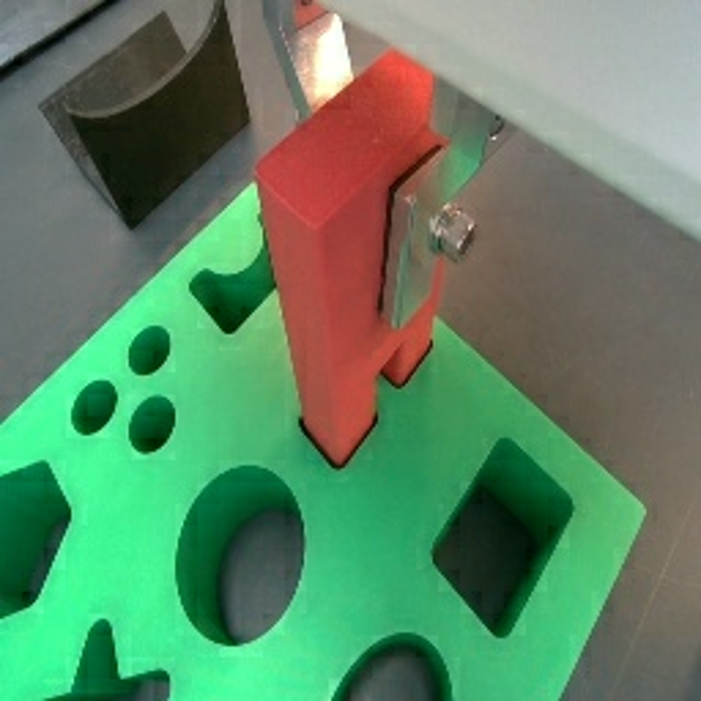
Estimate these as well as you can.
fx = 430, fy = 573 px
From where the camera is, is the surface at [650, 581] the more distant one compared to the board at [340, 538]? True or false? Answer: True
Where along the depth axis is the surface at [168, 650], counting from the camera, in cm? Answer: 15.9 centimeters
In this photo, does the surface at [291, 119] lie less than 10 centimeters from the point the shot was taken from? True or false? Answer: False
